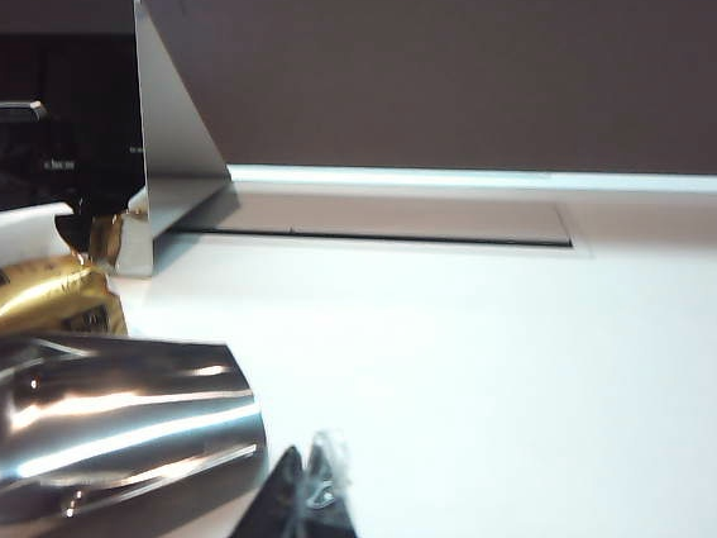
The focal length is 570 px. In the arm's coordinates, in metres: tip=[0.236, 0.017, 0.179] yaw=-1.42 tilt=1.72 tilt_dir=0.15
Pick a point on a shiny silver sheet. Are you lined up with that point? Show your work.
Shiny silver sheet: at (103, 417)
Spot straight below the gripper: below the image
Gap right in the image ≈ -0.120 m
Gap up in the image ≈ 0.147 m
Image right, in the arm's axes = (cos(yaw), sin(yaw)) = (cos(-1.42), sin(-1.42)) = (0.150, -0.989)
Image up, in the arm's axes = (-sin(yaw), cos(yaw)) = (0.989, 0.150)
Move = gap right · image right + gap up · image up = -0.120 · (0.150, -0.989) + 0.147 · (0.989, 0.150) = (0.127, 0.141) m
Goal = tip + move = (0.236, 0.017) + (0.127, 0.141) = (0.363, 0.158) m
Distance to move = √(0.127² + 0.141²) = 0.190 m
Lined up (within 0.02 m)? 0.190 ≥ 0.02, so no
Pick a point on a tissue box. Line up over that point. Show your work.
Tissue box: at (25, 298)
Spot straight below the gripper: below the image
Gap right in the image ≈ -0.187 m
Gap up in the image ≈ 0.212 m
Image right, in the arm's axes = (cos(yaw), sin(yaw)) = (cos(-1.42), sin(-1.42)) = (0.150, -0.989)
Image up, in the arm's axes = (-sin(yaw), cos(yaw)) = (0.989, 0.150)
Move = gap right · image right + gap up · image up = -0.187 · (0.150, -0.989) + 0.212 · (0.989, 0.150) = (0.182, 0.217) m
Goal = tip + move = (0.236, 0.017) + (0.182, 0.217) = (0.418, 0.234) m
Distance to move = √(0.182² + 0.217²) = 0.283 m
Lined up already (within 0.02 m)? 0.283 ≥ 0.02, so no
